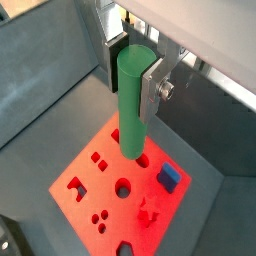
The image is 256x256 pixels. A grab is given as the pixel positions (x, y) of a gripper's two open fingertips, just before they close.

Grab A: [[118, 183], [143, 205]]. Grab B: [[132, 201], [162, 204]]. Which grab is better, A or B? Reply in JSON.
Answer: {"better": "B", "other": "finger_hits_object"}

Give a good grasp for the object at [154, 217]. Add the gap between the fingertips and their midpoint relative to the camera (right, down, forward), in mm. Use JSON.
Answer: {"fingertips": [[135, 201], [160, 225]], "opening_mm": 57, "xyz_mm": [45, 126, 305]}

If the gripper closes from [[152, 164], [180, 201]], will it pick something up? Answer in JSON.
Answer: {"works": true}

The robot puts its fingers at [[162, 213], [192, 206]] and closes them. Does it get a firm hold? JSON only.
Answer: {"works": false, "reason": "misses"}

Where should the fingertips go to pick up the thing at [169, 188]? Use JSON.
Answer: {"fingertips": [[159, 190], [176, 168]]}

